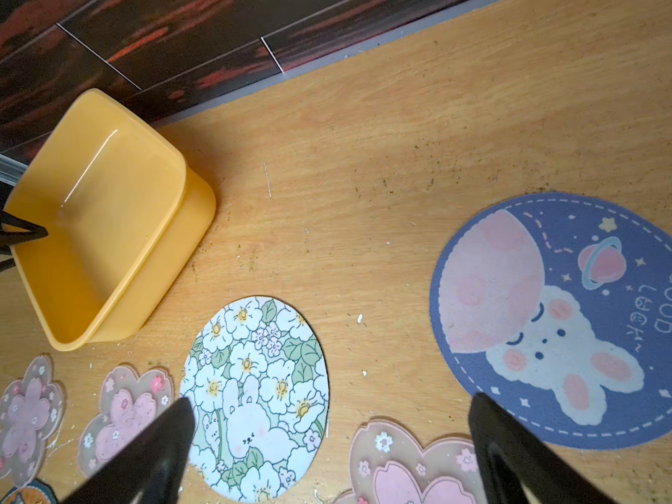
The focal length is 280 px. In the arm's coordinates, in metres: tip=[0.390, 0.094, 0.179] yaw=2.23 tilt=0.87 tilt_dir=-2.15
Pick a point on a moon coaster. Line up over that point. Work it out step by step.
Moon coaster: at (571, 323)
Going straight down, the gripper lands at: (393, 380)
Error right in the image ≈ 0.134 m
Error up in the image ≈ 0.041 m
Image right, in the arm's axes = (cos(yaw), sin(yaw)) = (cos(2.23), sin(2.23)) = (-0.612, 0.790)
Image up, in the arm's axes = (-sin(yaw), cos(yaw)) = (-0.790, -0.612)
Move = error right · image right + error up · image up = 0.134 · (-0.612, 0.790) + 0.041 · (-0.790, -0.612) = (-0.114, 0.081) m
New position = tip + move = (0.390, 0.094) + (-0.114, 0.081) = (0.276, 0.175) m
Length of the move = √((-0.114)² + 0.081²) = 0.140 m
Lined up before the move (within 0.02 m)? 0.140 ≥ 0.02, so no
